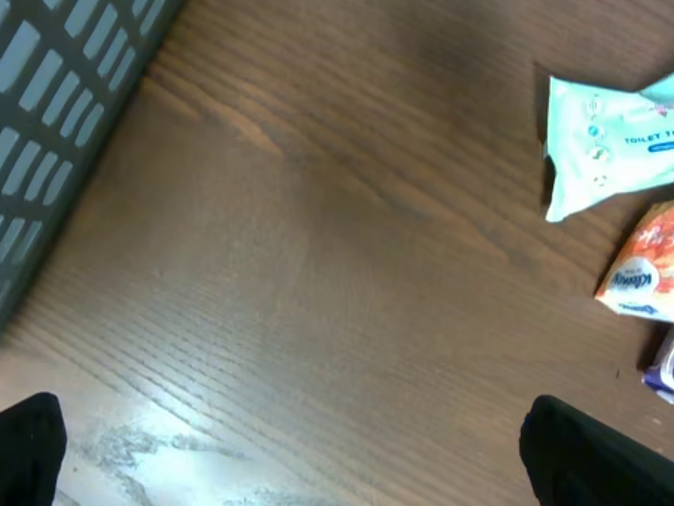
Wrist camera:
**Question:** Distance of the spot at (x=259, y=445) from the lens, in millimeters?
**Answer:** About 300 mm.

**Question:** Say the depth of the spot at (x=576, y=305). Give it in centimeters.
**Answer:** About 32.8 cm.

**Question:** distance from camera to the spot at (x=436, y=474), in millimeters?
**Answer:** About 312 mm.

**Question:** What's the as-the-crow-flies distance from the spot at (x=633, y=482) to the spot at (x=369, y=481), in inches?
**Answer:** About 10.3 in.

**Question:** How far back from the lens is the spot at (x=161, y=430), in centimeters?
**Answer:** About 29.4 cm.

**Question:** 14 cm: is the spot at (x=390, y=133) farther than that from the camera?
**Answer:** Yes.

